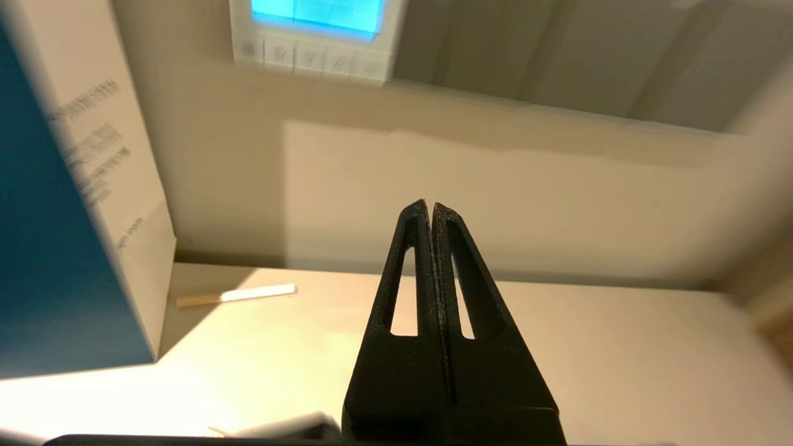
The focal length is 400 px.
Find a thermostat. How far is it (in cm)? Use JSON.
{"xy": [318, 28], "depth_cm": 21.8}
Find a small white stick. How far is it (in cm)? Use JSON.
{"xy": [248, 295], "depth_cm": 31.7}
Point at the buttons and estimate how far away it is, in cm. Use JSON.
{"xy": [310, 59], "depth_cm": 22.9}
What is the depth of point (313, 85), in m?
0.258
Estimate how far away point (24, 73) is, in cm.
13.8
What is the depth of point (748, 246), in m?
0.409
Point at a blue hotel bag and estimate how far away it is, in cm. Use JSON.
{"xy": [62, 205], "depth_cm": 17.0}
